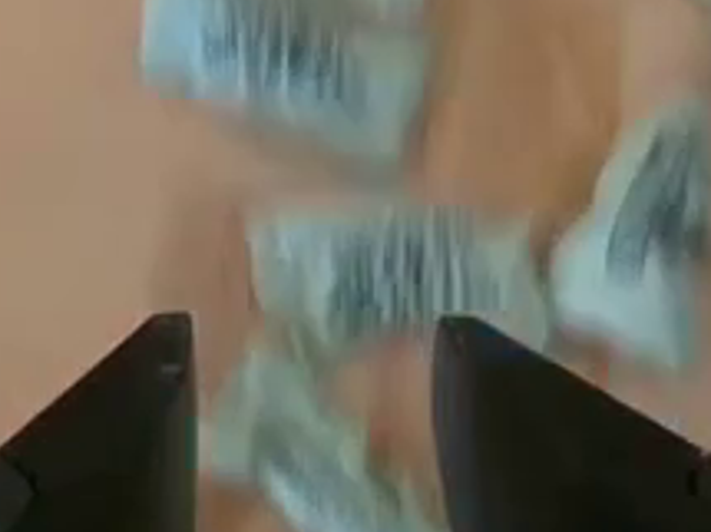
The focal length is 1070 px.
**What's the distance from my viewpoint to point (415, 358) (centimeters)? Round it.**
20 cm

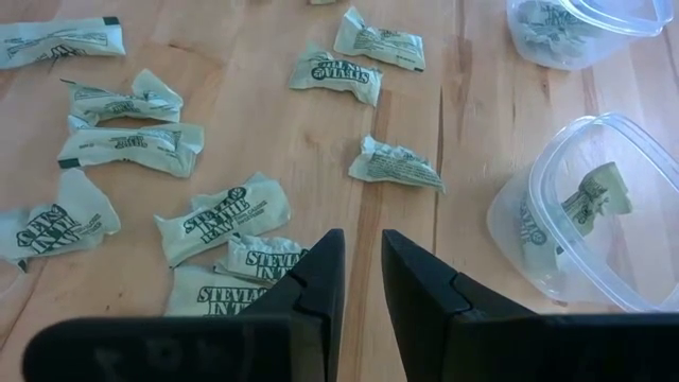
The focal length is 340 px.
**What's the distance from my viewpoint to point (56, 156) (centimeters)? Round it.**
16 cm

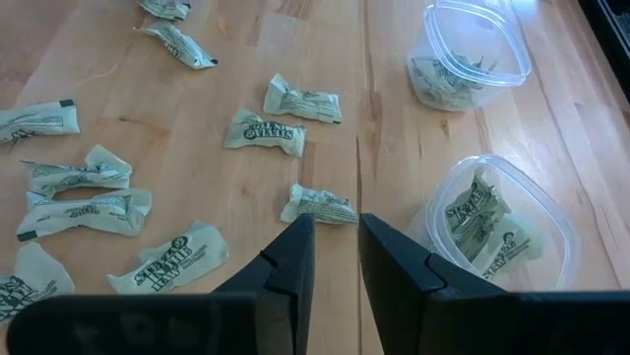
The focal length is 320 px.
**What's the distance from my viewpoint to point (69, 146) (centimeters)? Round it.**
19 cm

